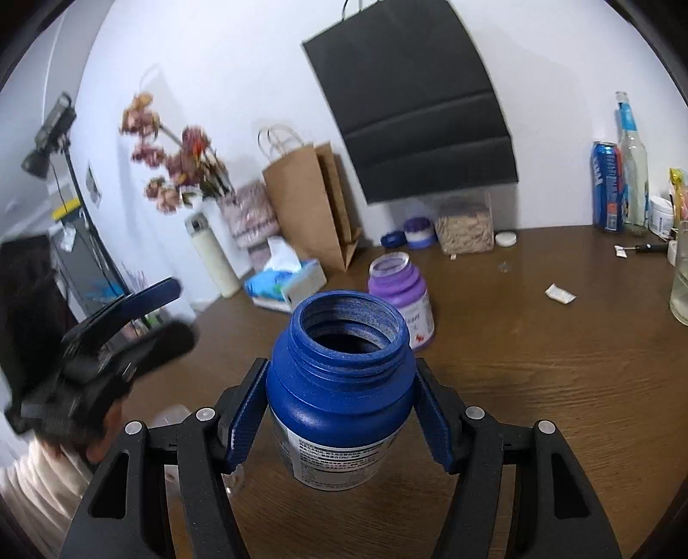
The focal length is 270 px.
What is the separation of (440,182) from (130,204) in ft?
5.013

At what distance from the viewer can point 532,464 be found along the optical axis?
0.050m

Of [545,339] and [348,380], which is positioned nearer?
[348,380]

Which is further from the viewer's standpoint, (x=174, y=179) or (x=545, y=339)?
(x=174, y=179)

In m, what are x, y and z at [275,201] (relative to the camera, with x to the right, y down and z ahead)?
(-0.153, -0.215, 0.591)

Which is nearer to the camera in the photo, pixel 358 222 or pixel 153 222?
pixel 358 222

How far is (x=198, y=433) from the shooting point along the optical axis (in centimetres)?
6.9

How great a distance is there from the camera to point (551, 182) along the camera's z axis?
33.8 cm

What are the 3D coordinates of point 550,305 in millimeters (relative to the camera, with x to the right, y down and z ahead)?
(255, 16, 245)

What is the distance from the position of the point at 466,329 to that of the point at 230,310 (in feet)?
1.659

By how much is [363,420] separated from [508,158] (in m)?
0.350

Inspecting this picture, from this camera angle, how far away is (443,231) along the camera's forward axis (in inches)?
16.32

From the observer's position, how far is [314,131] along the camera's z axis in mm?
489

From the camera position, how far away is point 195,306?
1305 mm

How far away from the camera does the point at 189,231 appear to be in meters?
0.580

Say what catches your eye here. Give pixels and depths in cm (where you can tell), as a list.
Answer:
- brown paper bag (310, 201): 51.0 cm
- can (606, 184)
- tissue box (285, 282): 44.6 cm
- black bag (412, 94): 27.6 cm
- blue lidless jar (339, 387): 8.3 cm
- cream flask (213, 254): 61.8 cm

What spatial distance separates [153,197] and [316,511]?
0.845 metres

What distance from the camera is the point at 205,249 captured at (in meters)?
0.603
